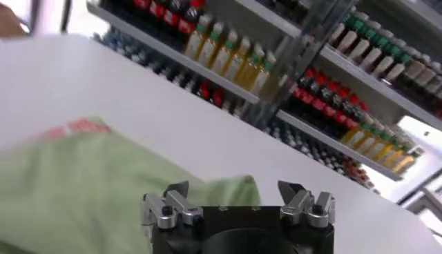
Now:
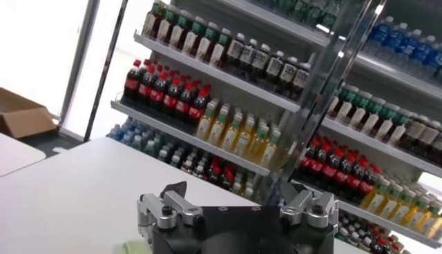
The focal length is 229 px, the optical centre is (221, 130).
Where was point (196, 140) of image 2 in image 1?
[185, 59]
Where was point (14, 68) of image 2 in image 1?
out of view
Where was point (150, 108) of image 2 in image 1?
[134, 16]
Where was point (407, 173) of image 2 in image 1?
[391, 115]
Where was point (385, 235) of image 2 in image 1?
[355, 167]
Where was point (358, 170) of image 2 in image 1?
[347, 106]
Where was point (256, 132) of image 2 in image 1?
[250, 57]
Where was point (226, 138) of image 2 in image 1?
[217, 59]
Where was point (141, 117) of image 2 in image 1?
[124, 27]
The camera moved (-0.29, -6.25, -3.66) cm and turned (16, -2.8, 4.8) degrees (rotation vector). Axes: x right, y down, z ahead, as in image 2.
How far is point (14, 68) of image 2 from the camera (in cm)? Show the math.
Match in image 1: out of view, so can't triangulate
Estimated depth ~ 185.1 cm
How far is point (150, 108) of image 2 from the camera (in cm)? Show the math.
Match in image 1: (134, 16)
Lens distortion: small
With the camera's turn undone = (134, 16) rotated by (-16, 2.8, -4.8) degrees = (148, 95)
Parallax in y = 95 - 108 = -13 px
Pixels from centre = 95 - 130 = -35 px
Depth = (focal length * move down - pixels from centre * move ahead) / parallax = (229 * (-6.25) - (-35) * (-3.66)) / (-13) = (-1431.25 - 128.1) / (-13) = -1559.35 / (-13) = 119.9 cm
